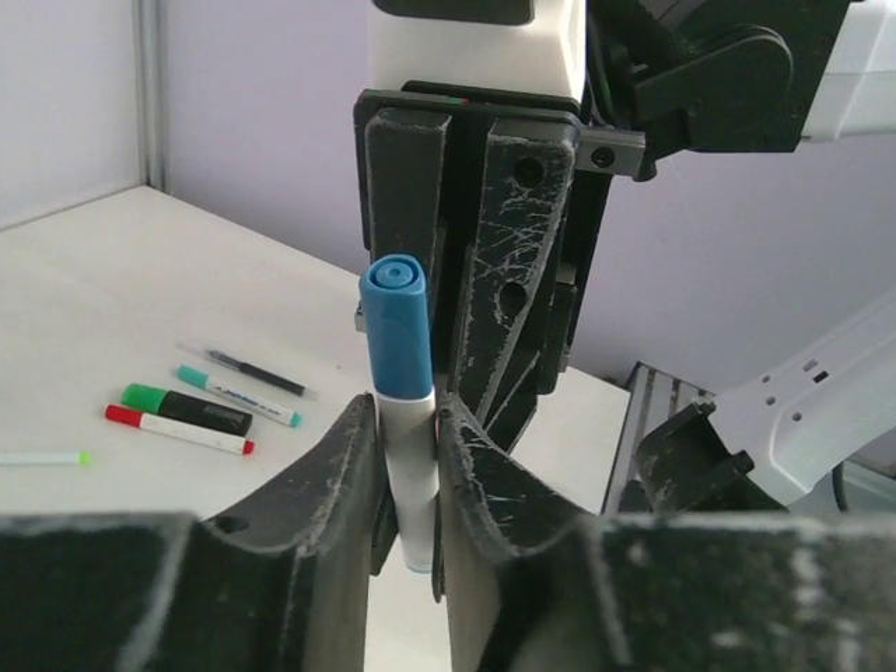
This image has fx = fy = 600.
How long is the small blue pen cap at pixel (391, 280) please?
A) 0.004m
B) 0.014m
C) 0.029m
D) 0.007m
C)

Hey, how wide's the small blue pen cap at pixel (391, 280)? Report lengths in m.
0.012m

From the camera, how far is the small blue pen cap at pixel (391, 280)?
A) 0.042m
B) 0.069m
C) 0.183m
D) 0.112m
D)

